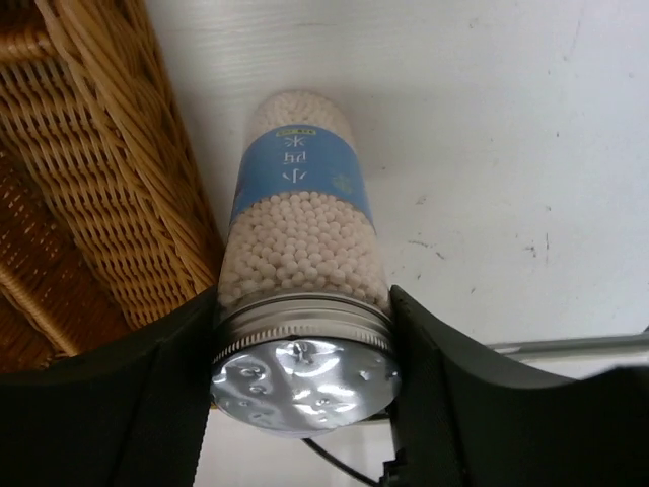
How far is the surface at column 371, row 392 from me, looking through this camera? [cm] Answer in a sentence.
I'd estimate 11.6 cm.
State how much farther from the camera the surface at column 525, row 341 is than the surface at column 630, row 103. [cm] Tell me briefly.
About 16.7 cm further away.
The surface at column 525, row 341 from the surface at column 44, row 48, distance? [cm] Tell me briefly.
Somewhere around 41.3 cm.
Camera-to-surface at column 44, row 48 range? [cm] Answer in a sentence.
I'd say 13.1 cm.
